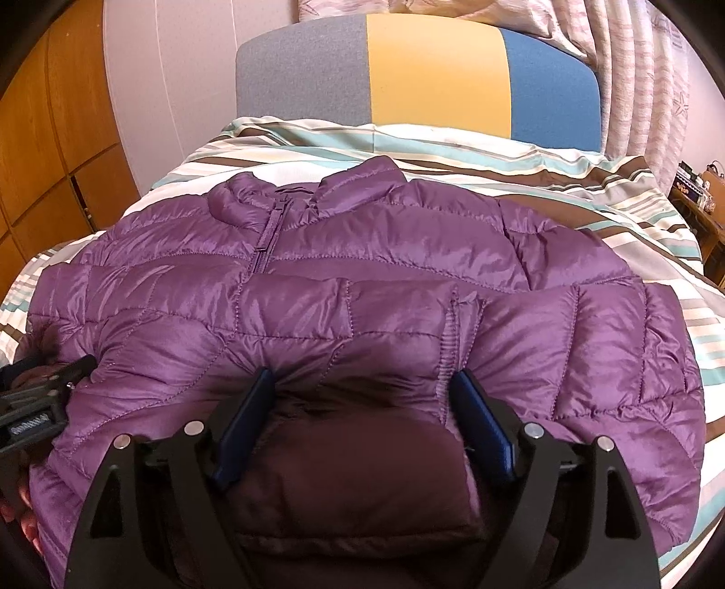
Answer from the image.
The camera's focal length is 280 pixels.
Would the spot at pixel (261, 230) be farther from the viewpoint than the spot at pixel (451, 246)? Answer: Yes
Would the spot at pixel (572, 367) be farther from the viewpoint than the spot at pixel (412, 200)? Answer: No
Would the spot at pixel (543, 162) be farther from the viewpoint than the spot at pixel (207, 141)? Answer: No
